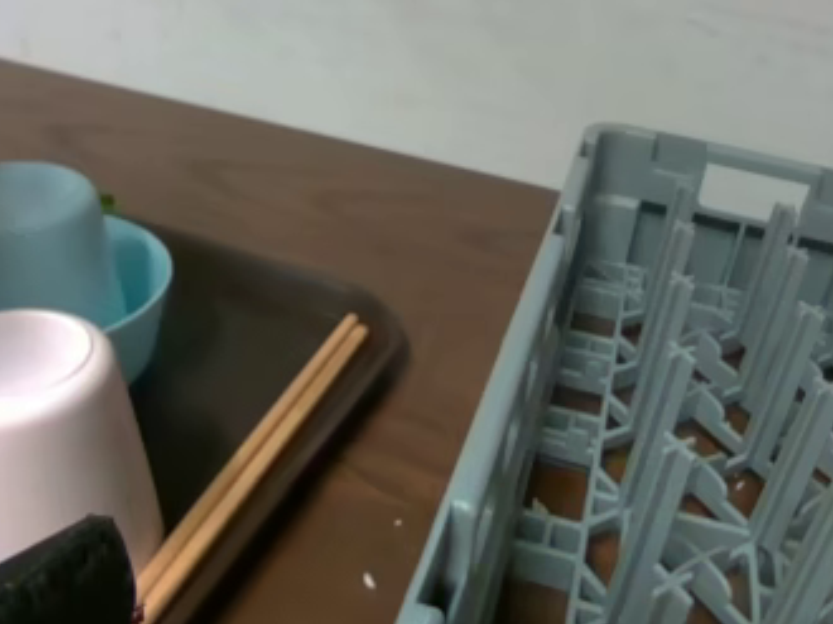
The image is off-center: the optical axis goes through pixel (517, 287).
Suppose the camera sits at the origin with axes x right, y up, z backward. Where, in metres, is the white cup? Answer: (-0.133, -0.046, -0.218)
